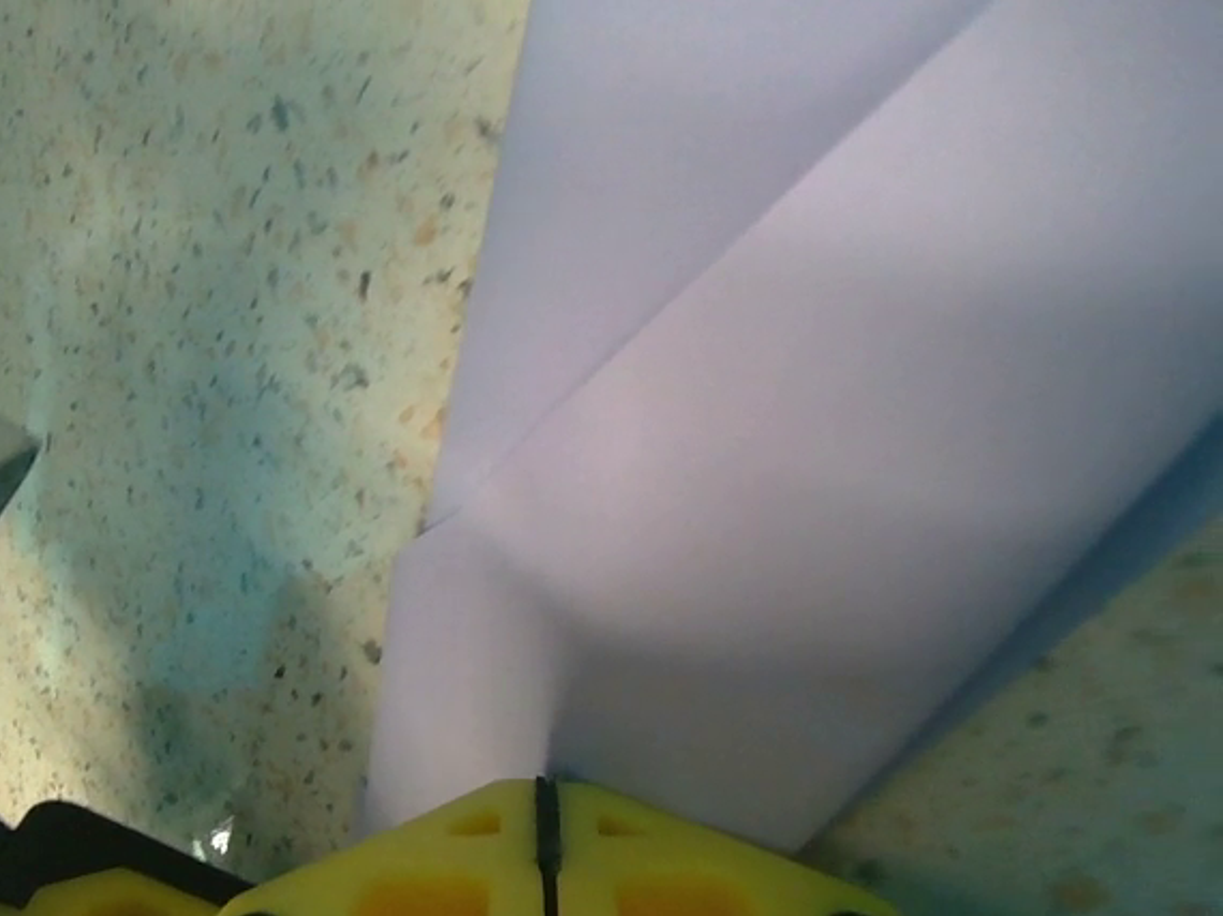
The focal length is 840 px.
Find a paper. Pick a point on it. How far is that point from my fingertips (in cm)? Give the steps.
Where the fingertips would meet: pixel (552, 824), depth ~ 9.3 cm
Paper: pixel (754, 548), depth ~ 7.3 cm
Ahead = object depth - fingertip depth = 7.3 - 9.3 = -2.0 cm
Right of the fingertips ~ 1.7 cm
Down from the fingertips ~ -3.2 cm
Straight-line distance = sqrt(ahead**2 + right**2 + down**2) = sqrt((-2.0)**2 + 1.7**2 + (-3.2)**2) = 4.1 cm
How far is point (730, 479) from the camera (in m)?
0.074
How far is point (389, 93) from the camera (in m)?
0.101
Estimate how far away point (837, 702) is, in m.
0.071
